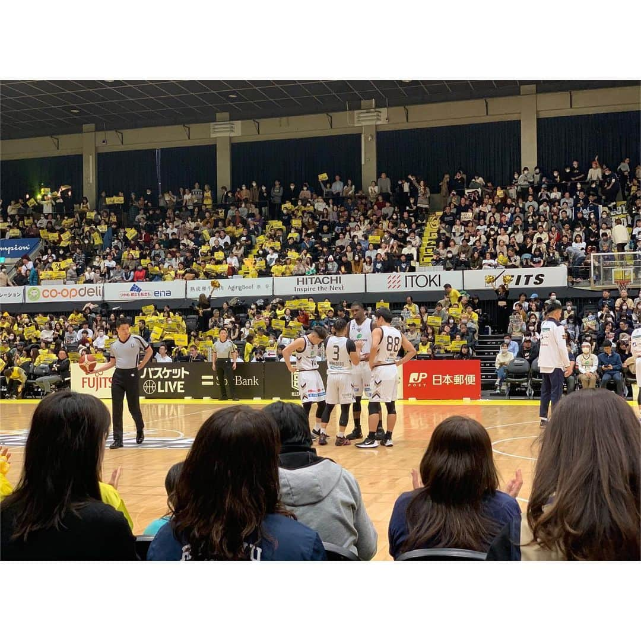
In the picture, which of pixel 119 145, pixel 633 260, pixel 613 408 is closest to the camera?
pixel 613 408

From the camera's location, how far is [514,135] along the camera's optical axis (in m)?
26.6

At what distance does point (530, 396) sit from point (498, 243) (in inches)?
272

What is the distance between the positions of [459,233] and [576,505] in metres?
22.3

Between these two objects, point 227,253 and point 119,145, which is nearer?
point 227,253

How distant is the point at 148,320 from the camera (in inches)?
855

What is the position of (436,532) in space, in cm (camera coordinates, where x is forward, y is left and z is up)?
(274, -43, -78)

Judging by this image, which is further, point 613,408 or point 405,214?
point 405,214

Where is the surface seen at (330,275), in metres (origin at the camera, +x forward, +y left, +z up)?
(22.38, -0.30, 1.35)

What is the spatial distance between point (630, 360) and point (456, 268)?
1046 cm

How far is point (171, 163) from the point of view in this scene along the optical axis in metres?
30.8

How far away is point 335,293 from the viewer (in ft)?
73.0

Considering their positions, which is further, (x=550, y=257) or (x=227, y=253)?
(x=227, y=253)

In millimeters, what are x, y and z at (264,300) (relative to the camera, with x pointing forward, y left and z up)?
(22484, 1700, 620)

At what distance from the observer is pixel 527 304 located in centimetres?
1930

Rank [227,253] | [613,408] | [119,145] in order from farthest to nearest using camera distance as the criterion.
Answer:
[119,145] → [227,253] → [613,408]

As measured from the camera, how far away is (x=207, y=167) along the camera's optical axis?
30344 mm

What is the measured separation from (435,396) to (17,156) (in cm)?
2443

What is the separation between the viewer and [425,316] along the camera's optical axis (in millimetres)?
19188

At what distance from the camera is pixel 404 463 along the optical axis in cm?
834

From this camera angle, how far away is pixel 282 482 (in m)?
3.07

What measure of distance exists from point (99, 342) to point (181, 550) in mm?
19555

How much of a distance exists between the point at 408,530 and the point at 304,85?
2381 centimetres
